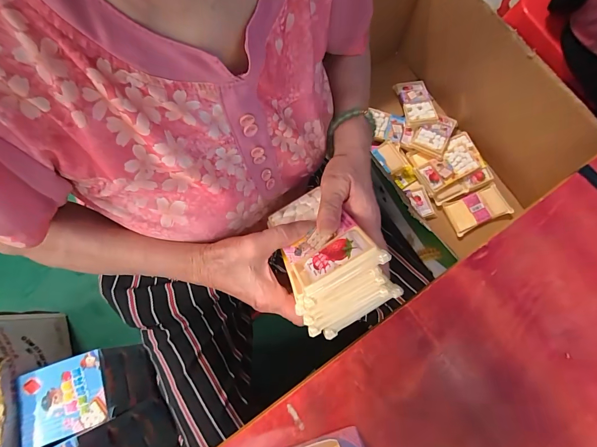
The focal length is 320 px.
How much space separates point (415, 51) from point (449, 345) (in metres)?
0.727

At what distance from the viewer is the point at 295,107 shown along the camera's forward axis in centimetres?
31.4

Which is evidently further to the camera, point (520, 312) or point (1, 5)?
point (520, 312)

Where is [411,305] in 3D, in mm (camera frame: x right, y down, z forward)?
(113, 82, 320)

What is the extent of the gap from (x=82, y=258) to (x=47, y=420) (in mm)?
561

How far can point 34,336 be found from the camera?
2.572ft

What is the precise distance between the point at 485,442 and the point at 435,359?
0.273 feet

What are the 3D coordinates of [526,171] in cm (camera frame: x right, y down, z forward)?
(47.3, -10.7, 66.0)

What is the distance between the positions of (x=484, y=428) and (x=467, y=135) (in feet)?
2.130

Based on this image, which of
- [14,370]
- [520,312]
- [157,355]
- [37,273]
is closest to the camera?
[520,312]

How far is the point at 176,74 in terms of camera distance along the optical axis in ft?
0.687

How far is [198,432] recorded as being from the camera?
1.472ft

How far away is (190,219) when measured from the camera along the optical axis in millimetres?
299

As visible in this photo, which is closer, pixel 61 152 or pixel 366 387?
pixel 61 152

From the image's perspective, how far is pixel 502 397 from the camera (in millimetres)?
300

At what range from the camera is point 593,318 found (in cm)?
32.1

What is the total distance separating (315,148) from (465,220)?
0.499 m

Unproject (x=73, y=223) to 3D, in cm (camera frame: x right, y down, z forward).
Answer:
(-21.9, 0.0, 31.0)

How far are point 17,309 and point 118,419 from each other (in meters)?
0.537

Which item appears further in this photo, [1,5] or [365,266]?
[365,266]

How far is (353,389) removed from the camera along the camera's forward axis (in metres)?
0.295

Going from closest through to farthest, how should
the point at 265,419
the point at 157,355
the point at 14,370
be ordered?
the point at 265,419 < the point at 157,355 < the point at 14,370

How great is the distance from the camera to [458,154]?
0.730 metres
